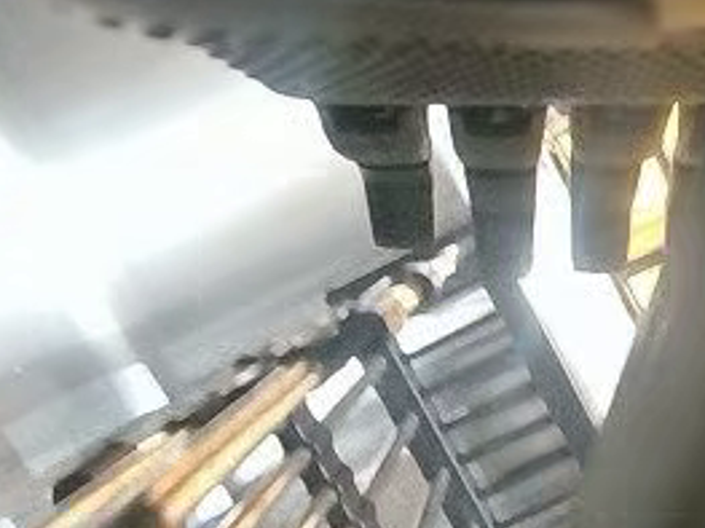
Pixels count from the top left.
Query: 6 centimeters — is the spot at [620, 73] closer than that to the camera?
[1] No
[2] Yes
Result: 1
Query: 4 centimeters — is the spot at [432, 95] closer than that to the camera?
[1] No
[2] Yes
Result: 1
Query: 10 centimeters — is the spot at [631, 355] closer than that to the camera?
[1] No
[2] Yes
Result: 2
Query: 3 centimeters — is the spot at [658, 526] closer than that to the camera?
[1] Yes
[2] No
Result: 2
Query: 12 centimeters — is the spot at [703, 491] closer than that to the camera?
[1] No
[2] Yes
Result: 2
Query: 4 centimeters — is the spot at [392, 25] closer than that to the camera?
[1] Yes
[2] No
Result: 2
